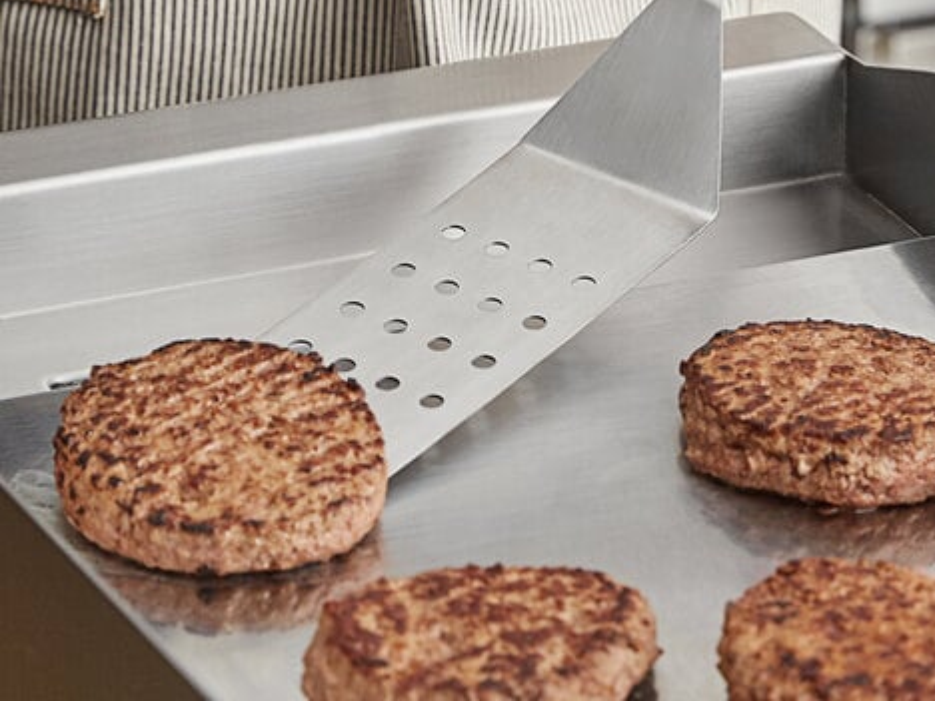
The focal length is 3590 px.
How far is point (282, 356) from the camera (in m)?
1.11
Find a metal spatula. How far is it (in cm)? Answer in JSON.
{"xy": [558, 202], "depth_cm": 116.3}
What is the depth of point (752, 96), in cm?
128.1
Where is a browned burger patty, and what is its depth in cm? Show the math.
Position in the image: (484, 638)
Opposite edges: (308, 650), (652, 630)
Size in pixels = √((652 − 308)² + (650 − 630)²) = 345 px
Physical size ≈ 9.4 cm
Distance from the camera = focal length × physical size / size in pixels = 3590 × 9.4 / 345 = 97.8 cm
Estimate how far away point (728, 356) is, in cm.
112.4
